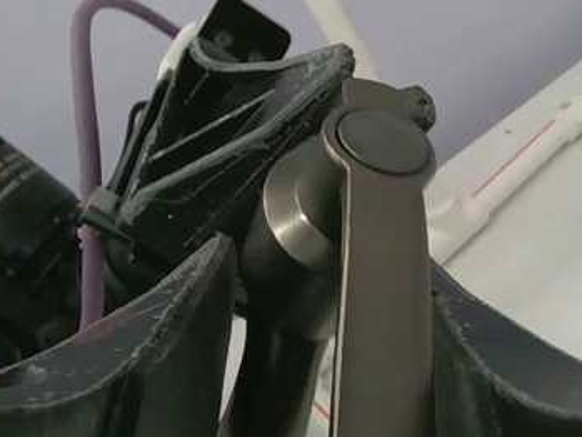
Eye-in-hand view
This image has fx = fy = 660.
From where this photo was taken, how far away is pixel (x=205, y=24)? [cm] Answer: About 29.0 centimeters from the camera.
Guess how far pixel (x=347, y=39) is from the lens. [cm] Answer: That's 49.2 centimeters.
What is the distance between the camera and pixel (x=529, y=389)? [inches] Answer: Pixel (x=529, y=389) sits about 2.7 inches away.
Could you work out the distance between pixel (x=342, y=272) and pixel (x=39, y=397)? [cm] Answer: It comes to 4.9 centimeters.
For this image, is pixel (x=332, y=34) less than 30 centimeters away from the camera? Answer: No
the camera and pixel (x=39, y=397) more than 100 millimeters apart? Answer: No
